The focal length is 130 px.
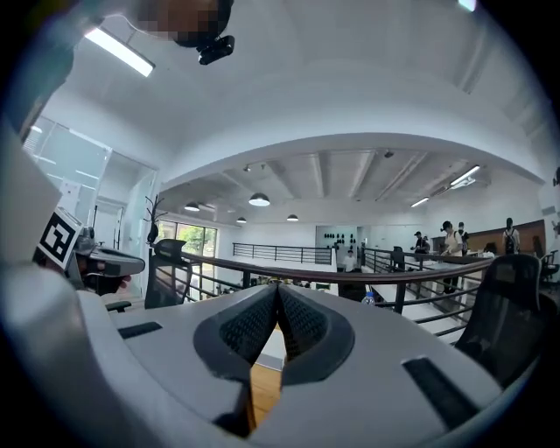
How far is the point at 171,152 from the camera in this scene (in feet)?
6.776

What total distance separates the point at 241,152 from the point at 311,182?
438.9 centimetres

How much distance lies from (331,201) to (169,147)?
6252mm

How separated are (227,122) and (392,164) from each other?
14.459 feet

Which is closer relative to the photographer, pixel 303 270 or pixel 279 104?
pixel 303 270

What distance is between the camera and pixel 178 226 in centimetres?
553.2

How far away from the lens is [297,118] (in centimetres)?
119.8

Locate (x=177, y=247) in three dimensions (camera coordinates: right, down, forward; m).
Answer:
(-0.779, 0.198, 0.838)

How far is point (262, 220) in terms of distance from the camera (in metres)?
7.010

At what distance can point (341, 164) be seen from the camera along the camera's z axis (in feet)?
12.812

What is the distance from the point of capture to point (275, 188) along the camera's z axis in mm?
5720

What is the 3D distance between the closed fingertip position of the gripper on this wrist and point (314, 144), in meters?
1.398

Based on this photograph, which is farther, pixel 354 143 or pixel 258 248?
pixel 258 248

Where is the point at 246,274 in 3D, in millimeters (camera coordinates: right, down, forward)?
(-312, 491, 1142)

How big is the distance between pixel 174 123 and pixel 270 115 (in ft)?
7.415

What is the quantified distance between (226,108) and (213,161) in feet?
3.677

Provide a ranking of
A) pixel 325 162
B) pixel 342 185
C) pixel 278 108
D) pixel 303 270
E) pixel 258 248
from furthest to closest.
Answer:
1. pixel 258 248
2. pixel 342 185
3. pixel 325 162
4. pixel 278 108
5. pixel 303 270

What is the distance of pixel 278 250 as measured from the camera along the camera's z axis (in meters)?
6.812

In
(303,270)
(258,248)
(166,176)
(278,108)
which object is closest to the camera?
(303,270)

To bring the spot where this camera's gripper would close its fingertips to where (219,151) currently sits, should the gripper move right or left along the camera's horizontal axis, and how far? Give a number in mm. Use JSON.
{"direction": "left", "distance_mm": 791}

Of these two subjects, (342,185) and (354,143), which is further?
(342,185)

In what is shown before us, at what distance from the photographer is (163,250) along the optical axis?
2.751 feet

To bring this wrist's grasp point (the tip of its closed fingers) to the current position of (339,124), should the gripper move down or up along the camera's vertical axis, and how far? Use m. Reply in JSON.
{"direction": "up", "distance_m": 0.966}

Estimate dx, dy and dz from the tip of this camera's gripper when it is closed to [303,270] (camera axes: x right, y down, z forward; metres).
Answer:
(0.188, 0.339, 0.882)

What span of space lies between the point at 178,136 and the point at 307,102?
2.686m

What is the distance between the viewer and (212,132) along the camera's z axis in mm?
1712

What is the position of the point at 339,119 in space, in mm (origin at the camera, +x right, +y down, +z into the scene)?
(574, -992, 1032)
